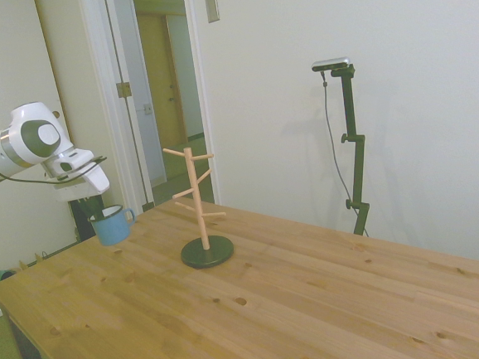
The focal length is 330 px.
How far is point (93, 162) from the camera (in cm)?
79.1
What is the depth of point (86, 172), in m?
0.765
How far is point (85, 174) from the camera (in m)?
0.764
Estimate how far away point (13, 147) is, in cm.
66.5
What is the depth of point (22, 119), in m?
0.700
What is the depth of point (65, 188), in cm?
83.7
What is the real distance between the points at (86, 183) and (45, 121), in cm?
16.8
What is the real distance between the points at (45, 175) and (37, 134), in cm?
23.0
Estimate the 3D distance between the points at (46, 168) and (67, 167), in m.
0.061
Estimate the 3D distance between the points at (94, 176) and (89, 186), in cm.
3.2
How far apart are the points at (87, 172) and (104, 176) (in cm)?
4.4
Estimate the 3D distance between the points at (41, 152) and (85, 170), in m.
0.106
